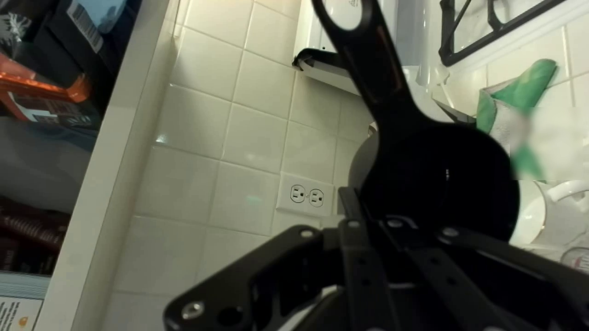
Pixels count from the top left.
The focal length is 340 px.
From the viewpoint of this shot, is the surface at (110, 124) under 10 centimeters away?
No
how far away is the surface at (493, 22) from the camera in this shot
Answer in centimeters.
Maybe 54.5 centimeters.
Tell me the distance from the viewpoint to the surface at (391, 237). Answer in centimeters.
It's about 11.8 centimeters away.
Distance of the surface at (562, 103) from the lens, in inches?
16.7 inches.
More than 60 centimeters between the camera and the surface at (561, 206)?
No
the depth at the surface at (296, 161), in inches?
Approximately 26.1 inches.
